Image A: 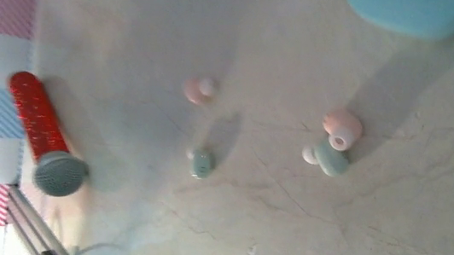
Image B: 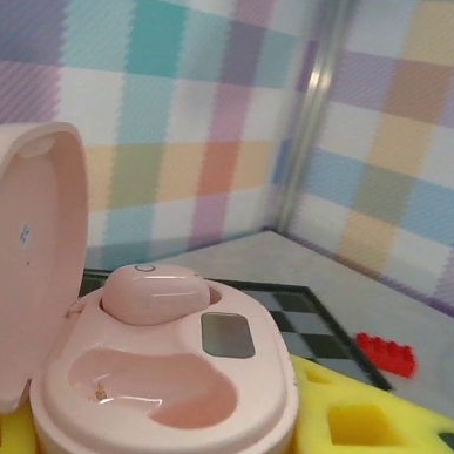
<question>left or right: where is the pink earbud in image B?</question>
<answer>left</answer>
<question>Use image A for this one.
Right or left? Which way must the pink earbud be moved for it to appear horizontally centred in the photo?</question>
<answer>left</answer>
